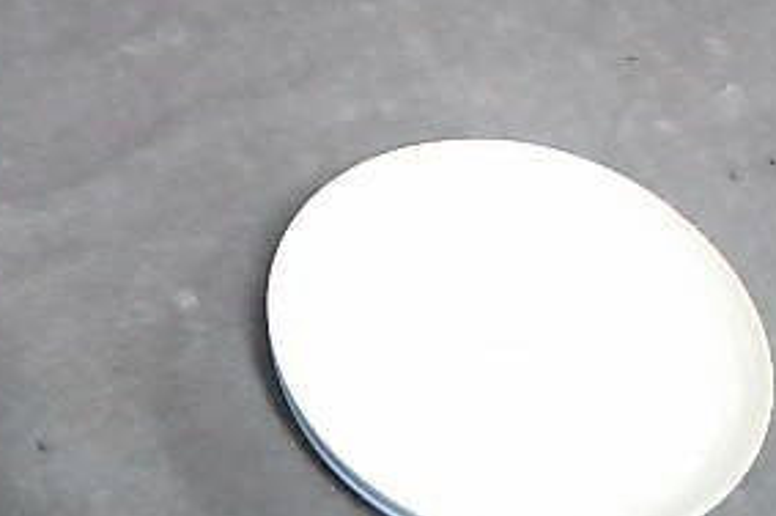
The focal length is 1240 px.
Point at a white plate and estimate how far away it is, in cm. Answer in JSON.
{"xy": [519, 344], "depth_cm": 51.0}
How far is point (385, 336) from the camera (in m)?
0.50
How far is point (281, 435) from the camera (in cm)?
47.4
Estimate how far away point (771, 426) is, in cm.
52.1
